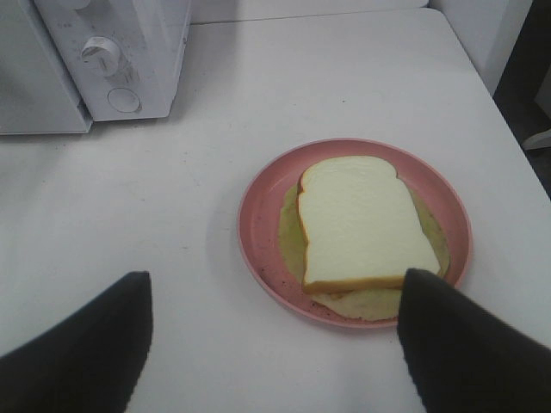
The sandwich at x=362, y=225 is at a depth of 36.8 cm.
The spot at pixel x=297, y=358 is at a depth of 34.6 cm.
The spot at pixel x=470, y=313 is at a depth of 9.2 cm.
The spot at pixel x=510, y=110 is at a depth of 149.2 cm.
